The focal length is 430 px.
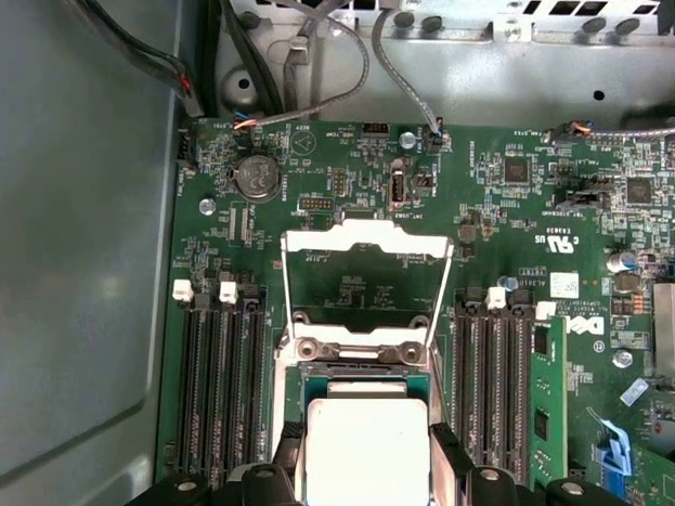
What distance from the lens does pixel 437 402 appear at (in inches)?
7.57

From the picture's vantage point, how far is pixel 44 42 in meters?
0.119

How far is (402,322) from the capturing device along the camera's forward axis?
19.8 centimetres

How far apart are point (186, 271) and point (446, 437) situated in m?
0.136

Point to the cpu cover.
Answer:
(365, 242)

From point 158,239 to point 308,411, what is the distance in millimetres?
107

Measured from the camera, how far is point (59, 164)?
0.128 meters

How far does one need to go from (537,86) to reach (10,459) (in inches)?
10.35

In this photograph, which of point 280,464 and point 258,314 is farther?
point 258,314

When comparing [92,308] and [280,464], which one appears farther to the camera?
[92,308]

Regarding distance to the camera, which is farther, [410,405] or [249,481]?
[410,405]

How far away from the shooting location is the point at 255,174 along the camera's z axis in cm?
20.0

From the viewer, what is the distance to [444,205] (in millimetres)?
203

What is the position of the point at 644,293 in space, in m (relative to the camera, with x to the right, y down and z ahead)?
(0.142, 0.019, 0.196)

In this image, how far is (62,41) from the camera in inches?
4.99

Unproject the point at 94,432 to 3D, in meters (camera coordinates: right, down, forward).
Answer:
(-0.086, 0.064, 0.150)

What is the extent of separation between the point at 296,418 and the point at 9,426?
0.360ft

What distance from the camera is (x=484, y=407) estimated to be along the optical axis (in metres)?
0.189
